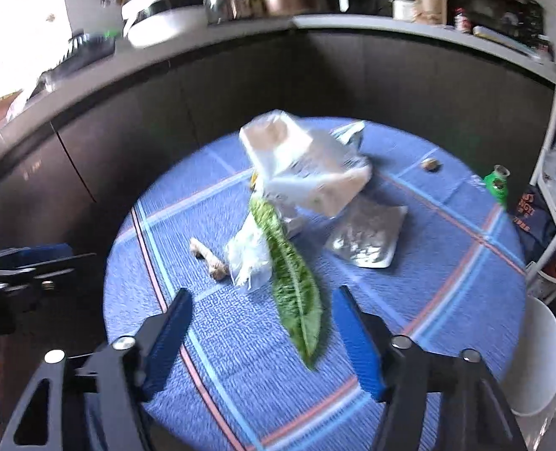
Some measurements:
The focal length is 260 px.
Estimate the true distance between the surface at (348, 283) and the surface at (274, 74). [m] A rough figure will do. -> 0.94 metres
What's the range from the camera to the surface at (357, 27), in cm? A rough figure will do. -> 78 centimetres
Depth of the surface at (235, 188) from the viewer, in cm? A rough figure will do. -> 37 centimetres
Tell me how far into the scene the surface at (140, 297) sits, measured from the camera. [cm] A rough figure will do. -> 25 centimetres
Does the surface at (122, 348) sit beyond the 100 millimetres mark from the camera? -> no
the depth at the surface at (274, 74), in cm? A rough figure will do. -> 91 centimetres
